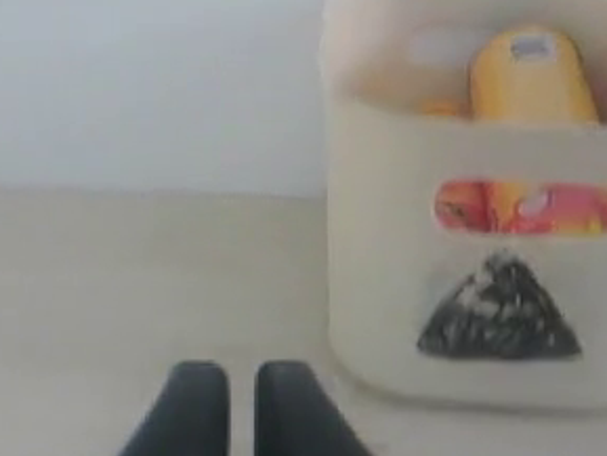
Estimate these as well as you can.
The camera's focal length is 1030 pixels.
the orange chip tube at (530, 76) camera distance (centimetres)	57.8
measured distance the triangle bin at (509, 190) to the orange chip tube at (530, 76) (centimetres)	13.5
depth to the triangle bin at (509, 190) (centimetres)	46.6
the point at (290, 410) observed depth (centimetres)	10.0
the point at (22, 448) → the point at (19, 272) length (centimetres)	16.5
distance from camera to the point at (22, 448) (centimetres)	46.1
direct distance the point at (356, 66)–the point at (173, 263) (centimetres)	16.4
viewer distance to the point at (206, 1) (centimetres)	64.8
